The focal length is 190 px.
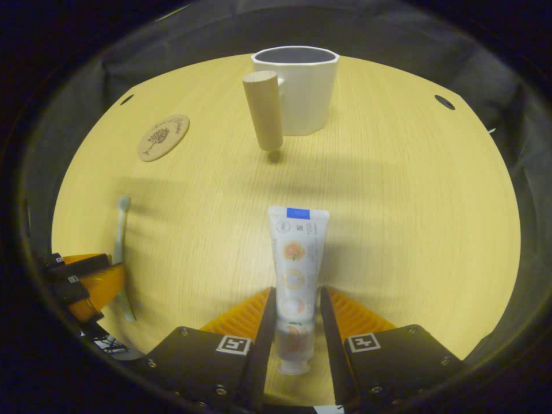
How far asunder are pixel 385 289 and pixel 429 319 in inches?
3.25

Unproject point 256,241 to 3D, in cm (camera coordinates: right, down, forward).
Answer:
(-1.7, 3.4, 15.9)

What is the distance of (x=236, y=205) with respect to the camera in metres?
0.172

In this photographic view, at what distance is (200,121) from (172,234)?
0.176 meters

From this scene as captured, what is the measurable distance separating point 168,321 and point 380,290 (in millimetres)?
219

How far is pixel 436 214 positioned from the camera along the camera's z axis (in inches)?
5.65

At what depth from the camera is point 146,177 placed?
0.200m

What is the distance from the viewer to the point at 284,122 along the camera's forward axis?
0.179 m

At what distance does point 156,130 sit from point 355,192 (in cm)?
30.0

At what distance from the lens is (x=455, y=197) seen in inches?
5.73

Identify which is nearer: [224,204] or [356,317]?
[356,317]

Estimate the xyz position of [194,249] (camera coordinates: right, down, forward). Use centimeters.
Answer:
(-7.9, 4.5, 16.2)

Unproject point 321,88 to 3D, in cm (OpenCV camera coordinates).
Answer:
(3.8, -12.5, 13.5)

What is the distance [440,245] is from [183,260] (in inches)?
10.39

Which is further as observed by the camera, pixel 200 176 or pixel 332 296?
pixel 200 176

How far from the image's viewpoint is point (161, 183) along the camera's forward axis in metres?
0.192

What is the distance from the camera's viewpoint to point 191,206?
177 millimetres

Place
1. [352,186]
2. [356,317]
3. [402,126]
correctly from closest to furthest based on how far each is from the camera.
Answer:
[356,317] → [352,186] → [402,126]

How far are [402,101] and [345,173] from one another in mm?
221

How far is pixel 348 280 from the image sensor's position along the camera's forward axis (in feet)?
0.450

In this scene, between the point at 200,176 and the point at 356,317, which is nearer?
the point at 356,317

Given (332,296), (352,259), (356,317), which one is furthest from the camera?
(352,259)

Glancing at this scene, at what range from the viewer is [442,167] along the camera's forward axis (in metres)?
0.161
